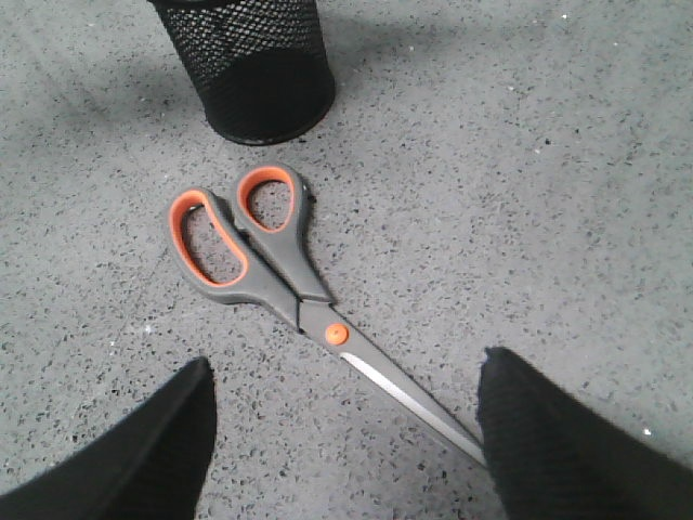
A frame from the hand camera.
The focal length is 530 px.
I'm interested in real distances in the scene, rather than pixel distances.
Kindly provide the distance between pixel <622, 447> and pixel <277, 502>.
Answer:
168mm
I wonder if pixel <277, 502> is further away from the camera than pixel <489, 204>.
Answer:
no
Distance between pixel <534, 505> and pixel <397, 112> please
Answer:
257mm
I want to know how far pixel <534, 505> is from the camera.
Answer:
89mm
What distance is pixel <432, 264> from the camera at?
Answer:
256mm
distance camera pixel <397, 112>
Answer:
315mm
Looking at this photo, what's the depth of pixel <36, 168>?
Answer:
334mm
